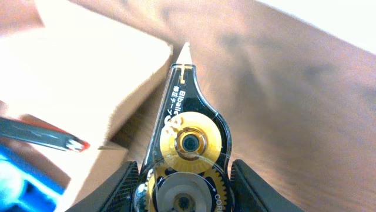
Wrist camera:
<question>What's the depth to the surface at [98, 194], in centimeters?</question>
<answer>I'd say 6.1 centimeters.</answer>
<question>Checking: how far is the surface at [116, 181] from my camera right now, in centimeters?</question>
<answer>Roughly 6.8 centimeters from the viewpoint.</answer>
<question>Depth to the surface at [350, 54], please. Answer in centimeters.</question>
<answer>Close to 29.8 centimeters.</answer>
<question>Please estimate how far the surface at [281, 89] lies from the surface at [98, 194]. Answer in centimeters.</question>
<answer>About 27.9 centimeters.</answer>
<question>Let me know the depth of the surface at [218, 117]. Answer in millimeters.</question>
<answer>Close to 87 millimeters.</answer>
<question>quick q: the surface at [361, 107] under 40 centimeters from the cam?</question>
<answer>yep</answer>
